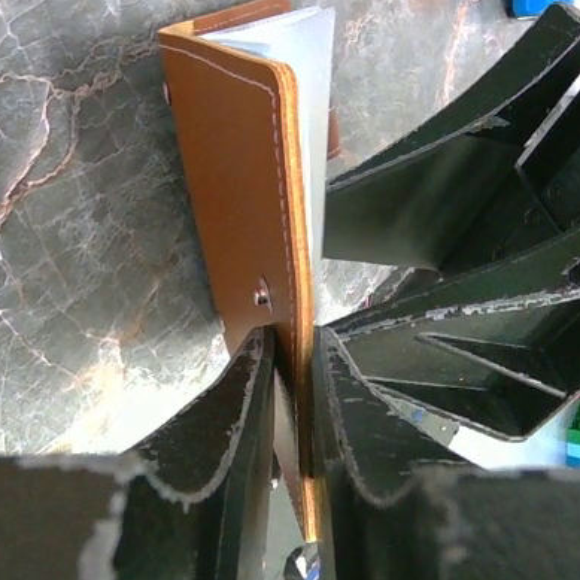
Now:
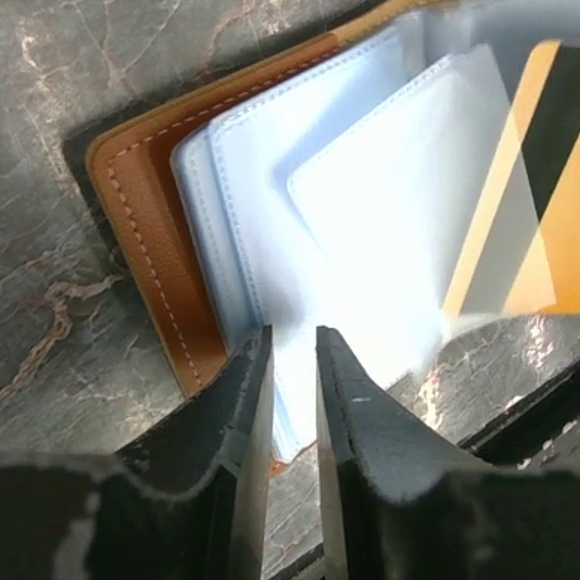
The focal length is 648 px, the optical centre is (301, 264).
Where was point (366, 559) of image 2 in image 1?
on the gripper
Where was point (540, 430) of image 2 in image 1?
hidden
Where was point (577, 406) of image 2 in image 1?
hidden
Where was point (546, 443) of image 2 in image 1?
hidden
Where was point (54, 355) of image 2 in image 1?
out of view
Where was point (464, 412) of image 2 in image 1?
hidden
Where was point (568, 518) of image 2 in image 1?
on the gripper
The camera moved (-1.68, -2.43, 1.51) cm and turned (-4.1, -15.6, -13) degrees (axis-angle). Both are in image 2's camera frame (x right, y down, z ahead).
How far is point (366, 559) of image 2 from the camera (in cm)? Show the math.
Same point in image 1: it moves with the camera, so can't triangulate
Depth ≈ 5.2 cm
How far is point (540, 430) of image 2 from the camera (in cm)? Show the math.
Same point in image 1: hidden, so can't triangulate
Depth ≈ 27.9 cm
